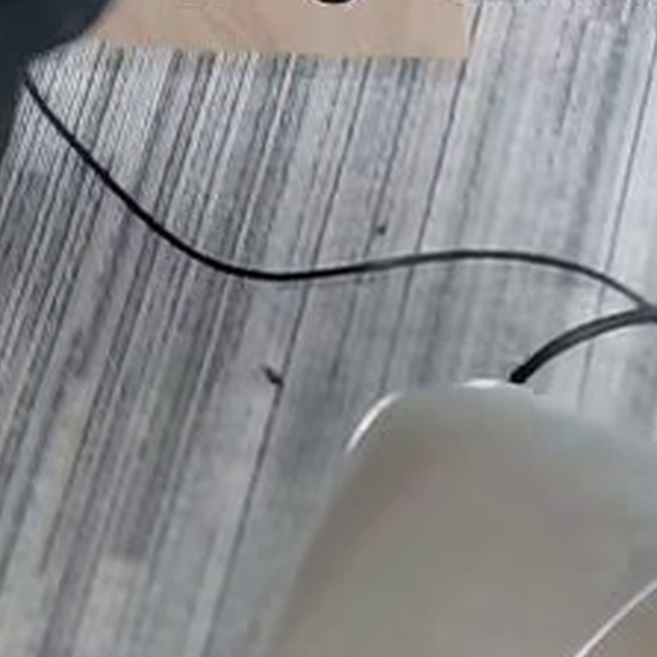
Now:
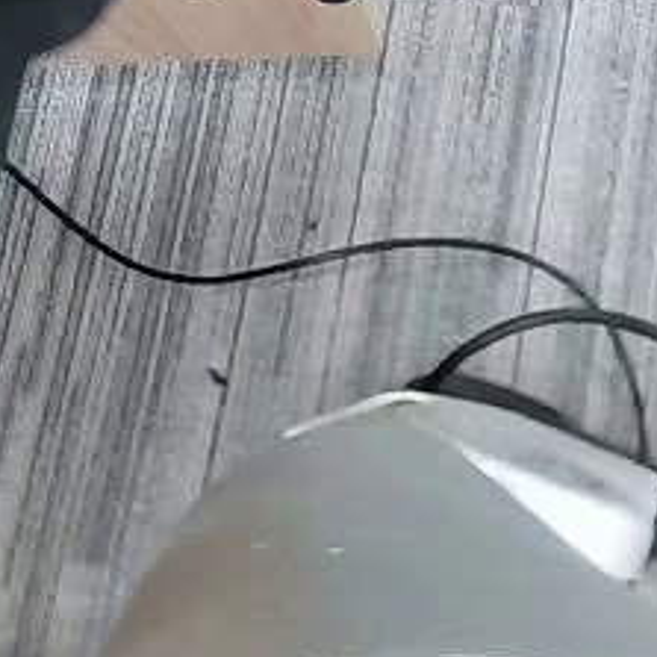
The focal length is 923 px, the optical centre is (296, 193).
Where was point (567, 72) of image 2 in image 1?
[653, 92]
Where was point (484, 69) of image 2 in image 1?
[567, 83]
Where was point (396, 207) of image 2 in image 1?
[467, 218]
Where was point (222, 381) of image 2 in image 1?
[277, 381]
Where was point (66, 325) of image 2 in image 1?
[123, 313]
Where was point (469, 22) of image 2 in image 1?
[556, 34]
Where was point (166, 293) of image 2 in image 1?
[227, 287]
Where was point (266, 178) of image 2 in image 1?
[337, 177]
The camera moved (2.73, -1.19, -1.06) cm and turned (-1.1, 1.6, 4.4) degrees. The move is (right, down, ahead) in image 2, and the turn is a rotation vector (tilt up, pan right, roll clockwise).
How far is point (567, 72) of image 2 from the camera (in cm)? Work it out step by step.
In image 1: (653, 92)
Lens distortion: small
Corrected for the turn = (653, 92) rotated by (1.1, -1.6, -4.4) degrees = (615, 49)
Disparity in x = 615 − 567 = 48 px
Pixels from centre = 615 − 296 = 319 px
Depth = (focal length × move right − pixels from centre × move ahead) ÷ disparity = (923 × 2.73 − 319 × (-1.06)) ÷ 48 = (2519.79 − (-338.14)) ÷ 48 = 2857.93 ÷ 48 = 59.5 cm
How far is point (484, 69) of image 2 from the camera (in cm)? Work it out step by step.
In image 1: (567, 83)
Lens distortion: small
Corrected for the turn = (567, 83) rotated by (1.1, -1.6, -4.4) degrees = (530, 47)
Disparity in x = 530 − 484 = 46 px
Pixels from centre = 530 − 296 = 234 px
Depth = (focal length × move right − pixels from centre × move ahead) ÷ disparity = (923 × 2.73 − 234 × (-1.06)) ÷ 46 = (2519.79 − (-248.04)) ÷ 46 = 2767.83 ÷ 46 = 60.2 cm
